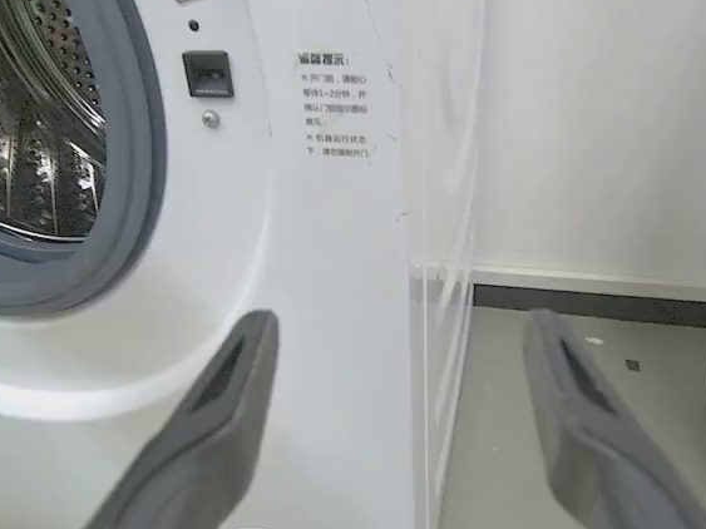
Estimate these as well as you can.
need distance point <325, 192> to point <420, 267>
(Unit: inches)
Roughly 3.2 inches in a straight line.
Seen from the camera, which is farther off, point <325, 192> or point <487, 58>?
Point <487, 58>, I'd say.
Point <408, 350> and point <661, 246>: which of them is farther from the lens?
I think point <661, 246>.
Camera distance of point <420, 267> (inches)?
That's 13.8 inches.
